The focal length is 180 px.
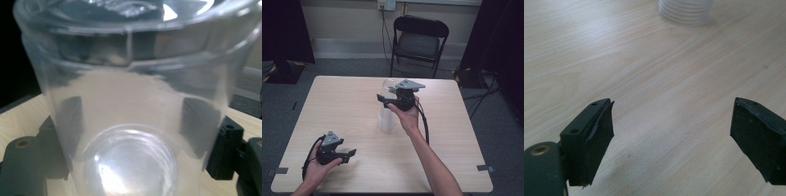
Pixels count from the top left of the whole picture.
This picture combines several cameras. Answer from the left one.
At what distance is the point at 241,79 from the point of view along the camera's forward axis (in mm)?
1478

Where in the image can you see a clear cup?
(135, 93)

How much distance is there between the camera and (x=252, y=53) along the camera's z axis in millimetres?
1344

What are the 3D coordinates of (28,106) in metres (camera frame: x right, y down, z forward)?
(-0.256, 0.022, 0.426)

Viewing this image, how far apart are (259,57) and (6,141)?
1565 mm

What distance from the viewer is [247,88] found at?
147.3 centimetres

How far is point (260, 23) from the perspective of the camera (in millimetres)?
1232

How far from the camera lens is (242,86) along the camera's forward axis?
149.1cm

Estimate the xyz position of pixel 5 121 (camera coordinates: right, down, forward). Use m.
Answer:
(-0.289, 0.056, 0.384)

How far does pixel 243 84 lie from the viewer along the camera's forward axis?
1482mm

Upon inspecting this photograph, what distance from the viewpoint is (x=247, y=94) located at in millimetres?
1486

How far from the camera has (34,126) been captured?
0.367 metres
